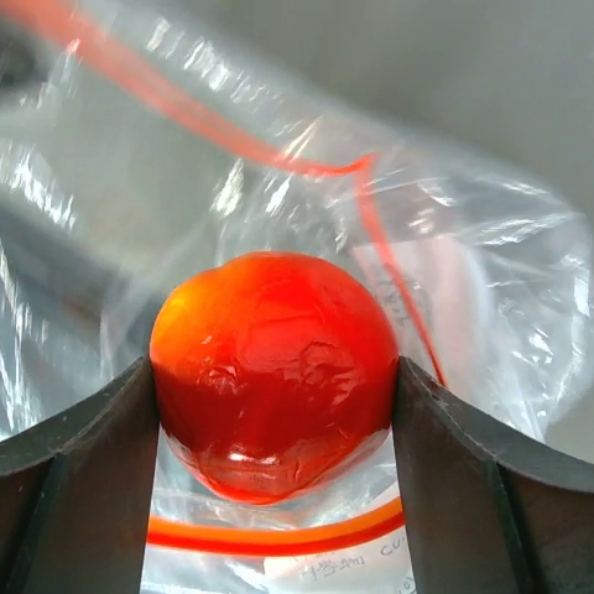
Does a 0.03 metres opening suffice to grasp the tomato across its width? Yes or no?
no
the depth at the tomato? Give it in m. Roughly is fine. Just the number.
0.12
